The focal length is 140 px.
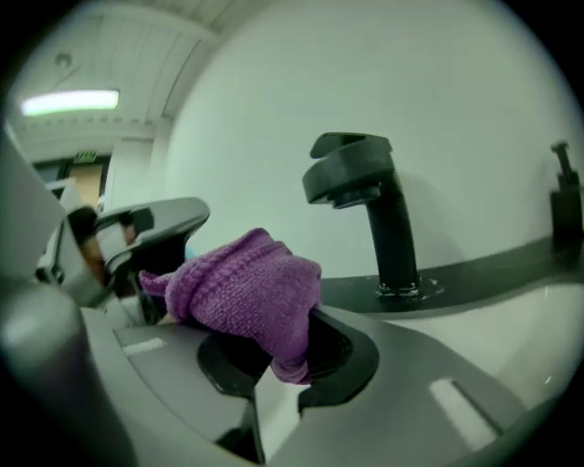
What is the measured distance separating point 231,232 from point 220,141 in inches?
13.47

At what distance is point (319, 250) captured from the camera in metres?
0.260

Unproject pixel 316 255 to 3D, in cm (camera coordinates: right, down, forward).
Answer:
(4.7, 4.7, 26.6)

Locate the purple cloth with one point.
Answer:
(240, 290)

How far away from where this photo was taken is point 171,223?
89mm

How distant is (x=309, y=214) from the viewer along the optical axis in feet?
0.862

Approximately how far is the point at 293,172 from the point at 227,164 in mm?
273

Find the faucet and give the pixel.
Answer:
[370, 205]

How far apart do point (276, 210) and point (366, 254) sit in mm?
206

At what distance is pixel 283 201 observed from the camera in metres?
0.295

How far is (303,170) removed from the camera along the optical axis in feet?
0.850

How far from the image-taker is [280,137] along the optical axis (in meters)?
0.279

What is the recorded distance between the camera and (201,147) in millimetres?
534

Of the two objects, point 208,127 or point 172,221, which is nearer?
point 172,221

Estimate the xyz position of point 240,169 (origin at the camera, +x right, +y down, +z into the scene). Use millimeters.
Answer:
(-151, -183, 370)

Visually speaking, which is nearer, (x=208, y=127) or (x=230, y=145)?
(x=230, y=145)

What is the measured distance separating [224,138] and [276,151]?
0.286 meters

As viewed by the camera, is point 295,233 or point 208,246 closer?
point 295,233

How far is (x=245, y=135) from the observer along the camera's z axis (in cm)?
34.6
